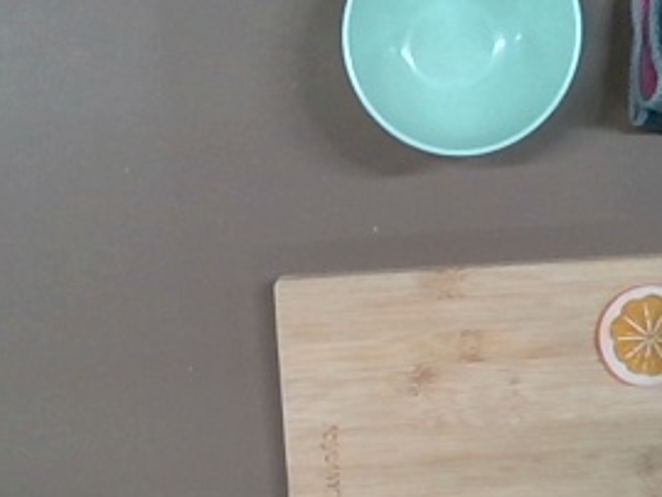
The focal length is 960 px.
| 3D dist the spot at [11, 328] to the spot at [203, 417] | 4.9 inches. |
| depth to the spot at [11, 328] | 22.1 inches. |
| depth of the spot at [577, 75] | 21.3 inches. |
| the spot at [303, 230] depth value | 21.7 inches. |
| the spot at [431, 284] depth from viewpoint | 21.3 inches. |
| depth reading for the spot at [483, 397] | 21.5 inches. |
